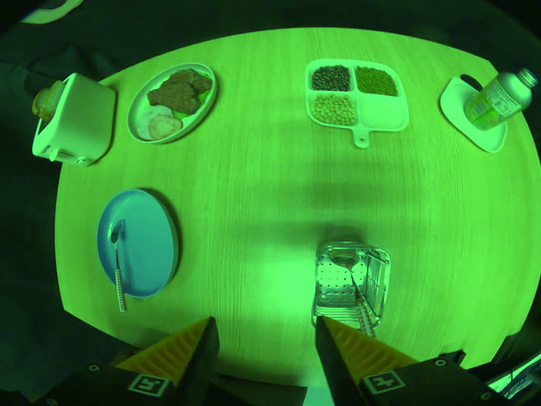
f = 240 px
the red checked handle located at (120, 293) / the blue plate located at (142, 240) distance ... 4.8 inches.
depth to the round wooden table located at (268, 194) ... 13.5 inches.
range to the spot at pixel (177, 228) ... 14.7 inches.
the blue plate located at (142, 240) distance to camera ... 15.0 inches.
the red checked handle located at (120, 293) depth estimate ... 13.4 inches.
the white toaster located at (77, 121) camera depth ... 13.3 inches.
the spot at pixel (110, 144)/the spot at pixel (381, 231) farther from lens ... The spot at pixel (110, 144).
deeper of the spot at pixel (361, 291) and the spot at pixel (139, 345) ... The spot at pixel (139, 345).
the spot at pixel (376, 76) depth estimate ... 12.6 inches.
